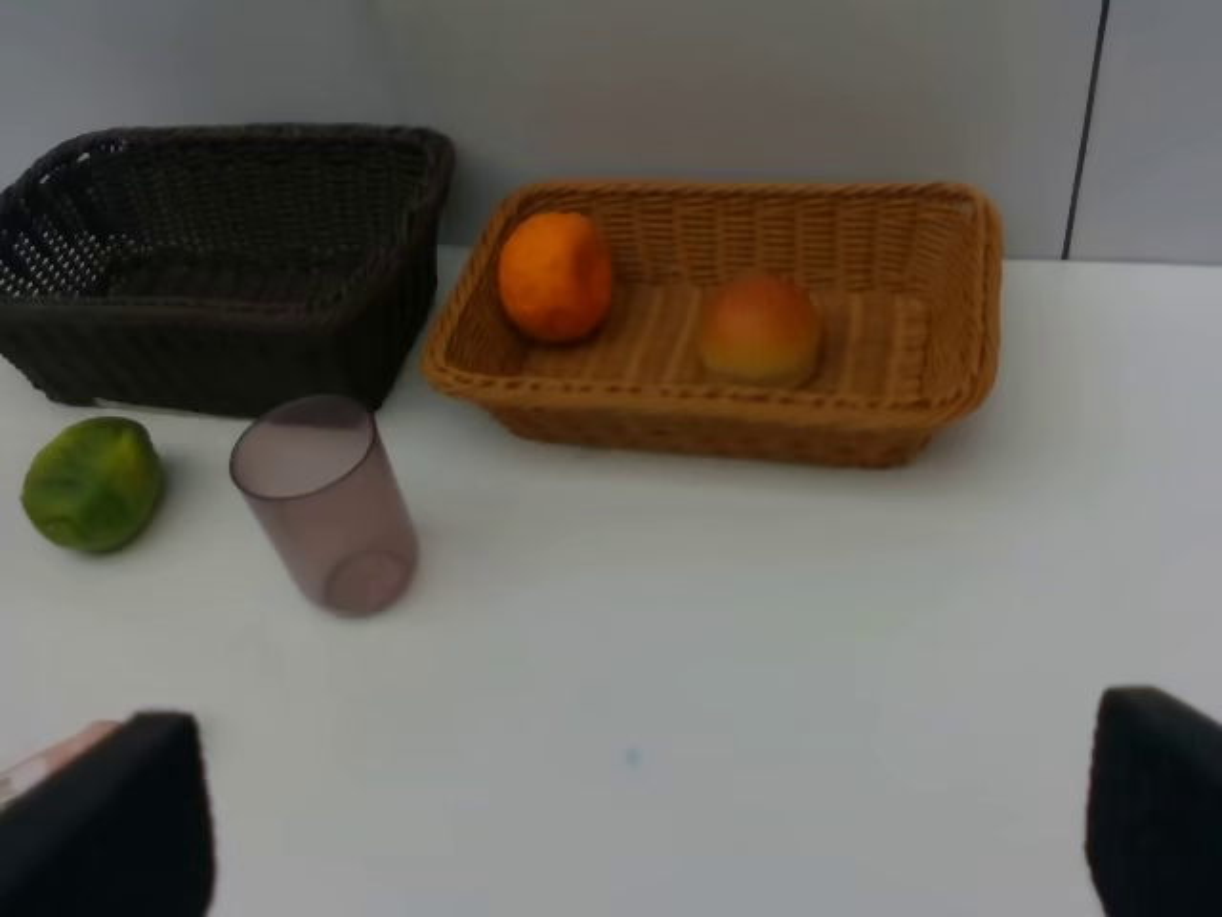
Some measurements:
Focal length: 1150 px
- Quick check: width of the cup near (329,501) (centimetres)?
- 6.4 centimetres
